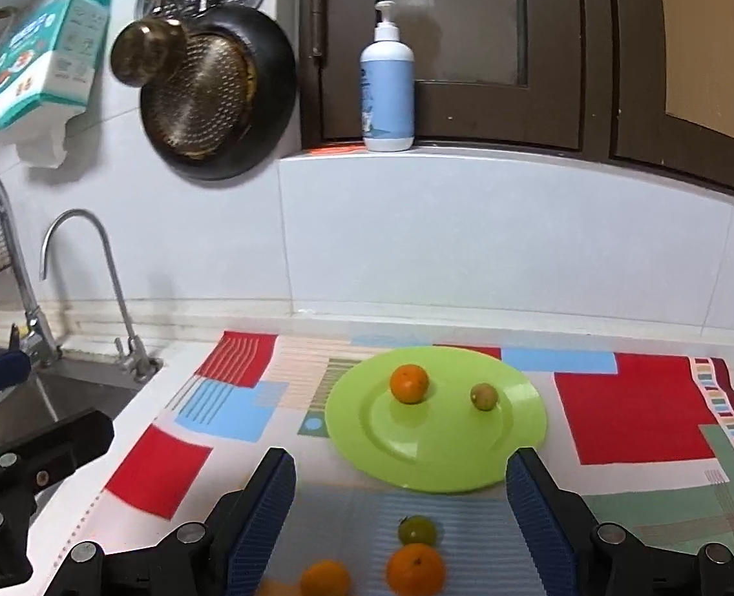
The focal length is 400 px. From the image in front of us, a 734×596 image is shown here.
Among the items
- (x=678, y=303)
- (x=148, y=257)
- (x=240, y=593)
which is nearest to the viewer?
(x=240, y=593)

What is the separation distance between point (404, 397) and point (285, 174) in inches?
11.60

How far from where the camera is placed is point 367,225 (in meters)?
0.469

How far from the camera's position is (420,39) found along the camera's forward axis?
0.438 metres

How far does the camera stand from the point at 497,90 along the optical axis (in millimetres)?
434

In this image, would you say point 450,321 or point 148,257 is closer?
point 450,321

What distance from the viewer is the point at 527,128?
1.455ft

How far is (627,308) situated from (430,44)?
0.430 m

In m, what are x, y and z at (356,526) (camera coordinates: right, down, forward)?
(-0.011, 0.177, 0.274)

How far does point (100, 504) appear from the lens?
267 millimetres

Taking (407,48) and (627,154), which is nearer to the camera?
(407,48)

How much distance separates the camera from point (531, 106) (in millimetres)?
431

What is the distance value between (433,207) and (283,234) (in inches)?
7.36

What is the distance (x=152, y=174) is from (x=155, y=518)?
0.438 meters

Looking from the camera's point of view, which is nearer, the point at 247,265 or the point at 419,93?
the point at 419,93

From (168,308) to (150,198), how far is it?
17.2cm

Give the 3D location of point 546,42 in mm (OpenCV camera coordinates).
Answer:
(213, -333, 390)

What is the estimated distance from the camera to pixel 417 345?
1.632 ft

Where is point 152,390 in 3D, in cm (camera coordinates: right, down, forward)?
(-28.1, 11.2, 45.5)

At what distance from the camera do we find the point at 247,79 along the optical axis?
374 mm

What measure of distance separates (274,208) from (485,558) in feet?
1.432

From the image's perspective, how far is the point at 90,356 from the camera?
561mm

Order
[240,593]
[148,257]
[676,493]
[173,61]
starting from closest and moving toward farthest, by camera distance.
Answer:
[240,593]
[676,493]
[173,61]
[148,257]
